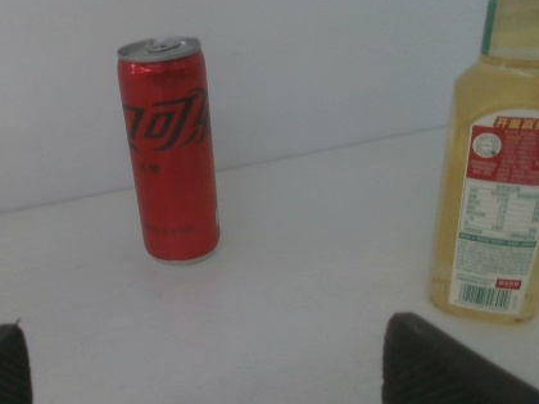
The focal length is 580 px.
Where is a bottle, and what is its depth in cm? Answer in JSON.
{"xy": [508, 163], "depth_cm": 28.7}
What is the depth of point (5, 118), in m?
0.484
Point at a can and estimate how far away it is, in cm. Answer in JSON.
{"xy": [170, 151], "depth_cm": 36.3}
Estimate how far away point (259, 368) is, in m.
0.319
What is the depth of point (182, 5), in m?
0.479
